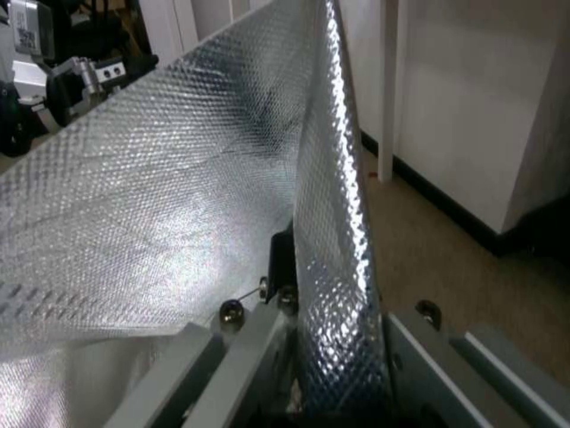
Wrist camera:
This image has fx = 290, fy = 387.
Is it the case that the point at [386, 203] lies farther from the camera than the point at [408, 261]?
Answer: yep
depth of the point at [497, 215]
Give it in mm. Digits only.
Answer: 807
the depth at the point at [556, 122], in mm? Digits only.
Answer: 700
Tell me the distance from the camera to the point at [398, 176]. Give it in mm. Digits only.
Answer: 1151
For this image, determine the depth of the point at [361, 91]. Give it in mm. Digits only.
Answer: 1281
Distance, the point at [556, 122] to the point at [361, 91], in mm? Digits only.
Answer: 710
